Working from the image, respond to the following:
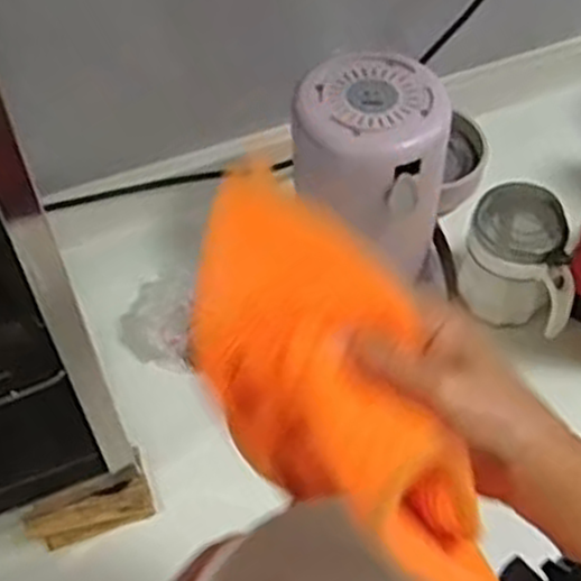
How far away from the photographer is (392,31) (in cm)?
91.6

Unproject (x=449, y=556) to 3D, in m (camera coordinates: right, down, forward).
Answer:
(0.065, 0.109, 0.343)

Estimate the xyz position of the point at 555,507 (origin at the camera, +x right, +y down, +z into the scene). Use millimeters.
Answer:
(114, 93, 356)

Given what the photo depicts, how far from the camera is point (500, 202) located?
2.433 feet

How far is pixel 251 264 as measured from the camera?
35.8 cm

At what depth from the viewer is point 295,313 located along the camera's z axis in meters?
0.354

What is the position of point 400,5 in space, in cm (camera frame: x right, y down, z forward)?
(11.5, -28.6, 92.5)

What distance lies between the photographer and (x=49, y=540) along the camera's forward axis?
2.136ft

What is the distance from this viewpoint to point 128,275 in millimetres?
817

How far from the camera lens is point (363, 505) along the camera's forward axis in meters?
0.310

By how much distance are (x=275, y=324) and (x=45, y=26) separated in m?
0.499

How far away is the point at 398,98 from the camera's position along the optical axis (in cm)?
67.3

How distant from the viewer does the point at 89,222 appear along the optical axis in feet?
2.717
